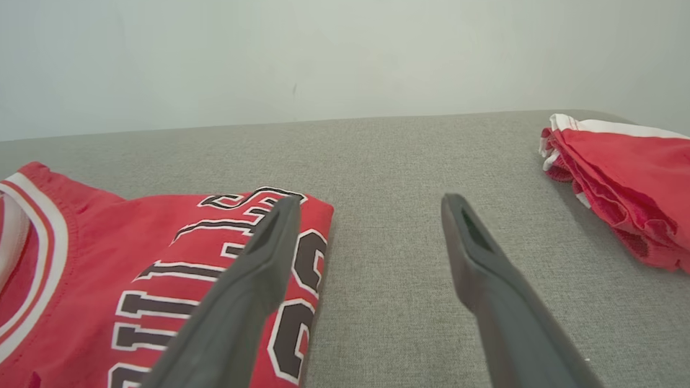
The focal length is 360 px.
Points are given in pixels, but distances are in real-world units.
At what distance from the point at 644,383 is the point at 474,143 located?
0.262 meters

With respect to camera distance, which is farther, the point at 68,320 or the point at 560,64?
the point at 560,64

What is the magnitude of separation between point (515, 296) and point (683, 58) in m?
0.747

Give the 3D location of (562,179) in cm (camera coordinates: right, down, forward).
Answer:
(19.0, -1.3, 29.0)

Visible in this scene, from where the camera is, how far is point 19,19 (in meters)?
0.616

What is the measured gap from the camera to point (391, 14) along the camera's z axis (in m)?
0.553

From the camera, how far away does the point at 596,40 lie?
1.746 feet

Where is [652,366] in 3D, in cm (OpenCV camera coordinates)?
(16.1, 9.1, 16.4)

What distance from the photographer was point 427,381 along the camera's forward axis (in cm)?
17.7

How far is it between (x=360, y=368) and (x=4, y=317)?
0.207 metres

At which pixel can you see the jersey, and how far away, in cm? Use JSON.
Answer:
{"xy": [101, 300], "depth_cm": 18.4}

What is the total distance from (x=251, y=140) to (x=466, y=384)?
0.351 metres

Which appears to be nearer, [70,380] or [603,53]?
[70,380]

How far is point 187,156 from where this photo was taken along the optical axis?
40.3 cm

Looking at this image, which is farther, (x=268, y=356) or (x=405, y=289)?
(x=405, y=289)

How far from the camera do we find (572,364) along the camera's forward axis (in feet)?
0.185

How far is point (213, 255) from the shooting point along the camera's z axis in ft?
0.654

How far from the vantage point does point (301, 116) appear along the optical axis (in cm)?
65.8
